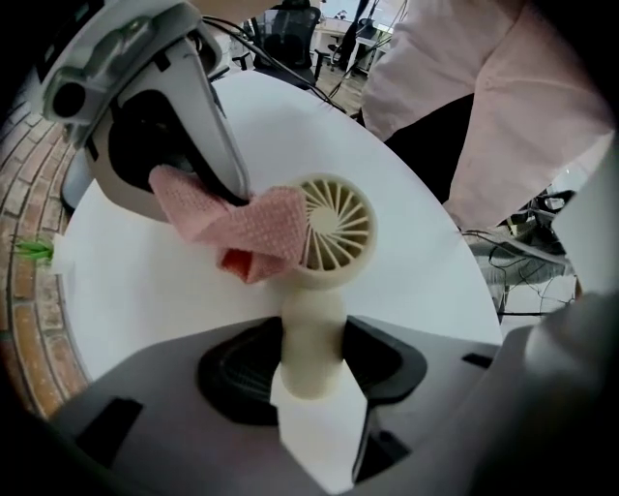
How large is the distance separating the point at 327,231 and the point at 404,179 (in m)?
0.150

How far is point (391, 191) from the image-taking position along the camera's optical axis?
0.477 ft

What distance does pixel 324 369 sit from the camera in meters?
0.074

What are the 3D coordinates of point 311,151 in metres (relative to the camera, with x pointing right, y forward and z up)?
(0.001, 0.143, 0.103)

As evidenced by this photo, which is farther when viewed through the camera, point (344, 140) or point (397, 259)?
point (344, 140)

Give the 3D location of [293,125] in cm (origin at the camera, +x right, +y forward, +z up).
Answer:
(-2.2, 15.0, 15.0)

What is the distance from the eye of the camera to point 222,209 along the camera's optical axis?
2.65 inches

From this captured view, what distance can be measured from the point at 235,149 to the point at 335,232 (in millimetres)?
69

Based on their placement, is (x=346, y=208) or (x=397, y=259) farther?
(x=397, y=259)

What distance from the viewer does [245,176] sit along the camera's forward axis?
7.1 cm

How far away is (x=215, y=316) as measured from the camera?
0.323 feet

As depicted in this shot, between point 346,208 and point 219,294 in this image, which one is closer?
point 346,208

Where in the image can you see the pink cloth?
(242, 228)

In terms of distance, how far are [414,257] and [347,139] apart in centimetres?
15.9

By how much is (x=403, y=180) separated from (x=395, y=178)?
0.014 meters

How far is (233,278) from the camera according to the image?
10.7 cm

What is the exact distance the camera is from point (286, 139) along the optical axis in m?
0.143

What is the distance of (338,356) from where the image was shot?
0.078 m

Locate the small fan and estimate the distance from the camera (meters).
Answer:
(338,228), 0.079 meters
